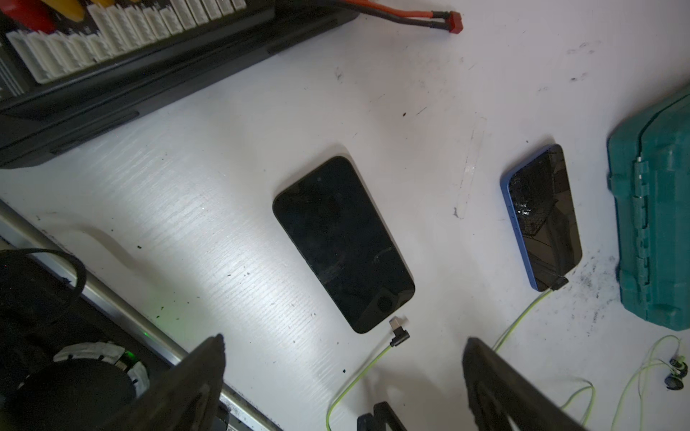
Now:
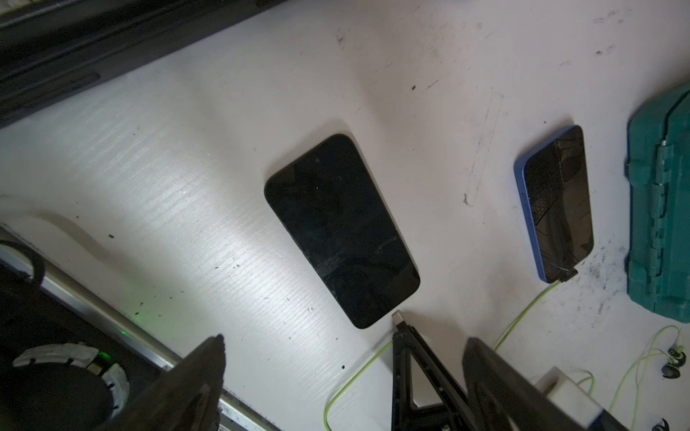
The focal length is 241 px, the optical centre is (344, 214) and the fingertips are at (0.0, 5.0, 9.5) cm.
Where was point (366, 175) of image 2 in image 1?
[363, 191]
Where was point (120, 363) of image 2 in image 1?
[142, 362]
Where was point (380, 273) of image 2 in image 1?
[377, 281]
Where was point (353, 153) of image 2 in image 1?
[351, 173]
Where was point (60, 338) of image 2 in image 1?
[93, 337]
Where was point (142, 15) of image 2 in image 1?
[176, 65]
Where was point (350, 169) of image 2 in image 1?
[348, 187]
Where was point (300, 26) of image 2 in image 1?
[305, 66]
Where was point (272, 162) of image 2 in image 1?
[279, 181]
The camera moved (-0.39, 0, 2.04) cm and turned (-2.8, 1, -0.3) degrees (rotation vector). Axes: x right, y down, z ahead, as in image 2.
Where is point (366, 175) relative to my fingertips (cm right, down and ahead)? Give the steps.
In image 1: (363, 191)
Lens distortion: small
With the camera's turn undone = (363, 191) rotated by (2.8, -1, 0.3) degrees = (359, 179)
Parallax in x = 359 - 366 = -7 px, too small to triangulate
Depth ~ 17.8 cm
Right of the camera ~ 1.7 cm
Down from the camera ~ -2.7 cm
From the fingertips = (right, down, depth) - fingertips = (1.7, -2.7, 17.8) - (0.0, 5.0, 9.5) = (1.7, -7.7, 8.3) cm
If I closed now, would that point be between the fingertips? no
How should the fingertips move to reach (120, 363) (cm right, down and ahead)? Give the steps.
In image 1: (142, 362)
Lens distortion: small
With the camera's turn undone = (142, 362) rotated by (2.8, -1, 0.3) degrees = (140, 347)
Parallax in x = 140 - 120 = 20 px
Pixels from centre = 140 - 344 = -204 px
Depth = (focal length * move right - pixels from centre * move ahead) / parallax = (241 * (-0.39) - (-204) * 2.04) / 20 = (-93.99 - (-416.16)) / 20 = 322.17 / 20 = 16.1 cm
Right of the camera ~ -15.0 cm
Down from the camera ~ 9.4 cm
From the fingertips = (right, down, depth) - fingertips = (-15.0, 9.4, 16.1) - (0.0, 5.0, 9.5) = (-15.0, 4.4, 6.6) cm
If I closed now, would that point be between the fingertips? no
